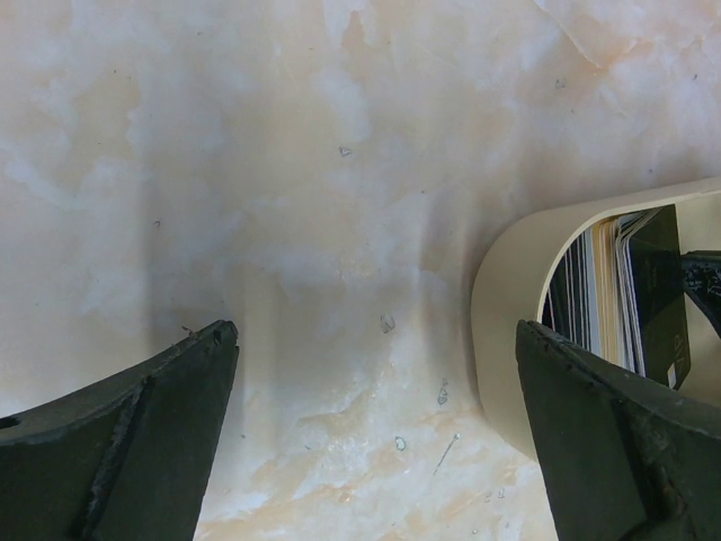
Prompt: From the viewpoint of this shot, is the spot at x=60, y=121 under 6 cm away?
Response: nope

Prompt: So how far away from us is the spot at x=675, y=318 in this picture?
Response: 20.9 cm

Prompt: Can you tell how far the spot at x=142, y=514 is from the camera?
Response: 9.1 cm

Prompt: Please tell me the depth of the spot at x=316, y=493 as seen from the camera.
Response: 17.2 cm

